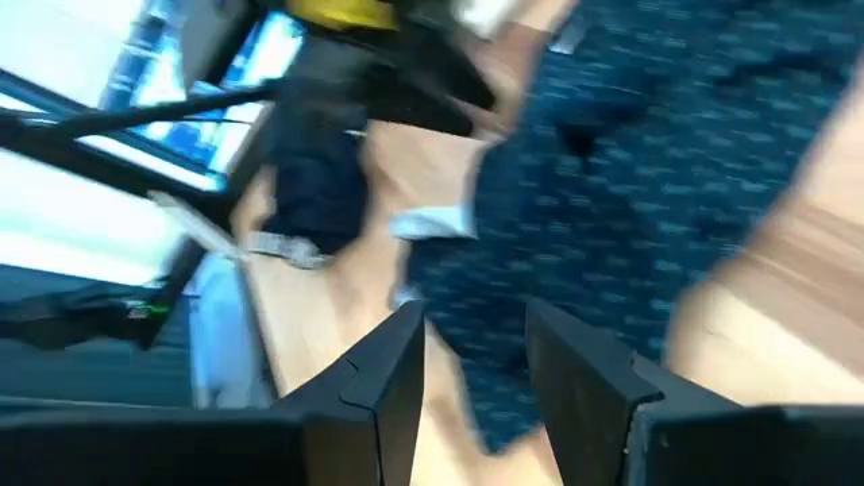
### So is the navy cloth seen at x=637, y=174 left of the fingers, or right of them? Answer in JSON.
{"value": "right"}

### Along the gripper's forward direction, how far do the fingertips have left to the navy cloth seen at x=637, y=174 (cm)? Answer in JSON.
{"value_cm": 13.6}

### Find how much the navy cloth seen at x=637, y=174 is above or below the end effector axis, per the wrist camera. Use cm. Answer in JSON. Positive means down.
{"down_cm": -0.9}

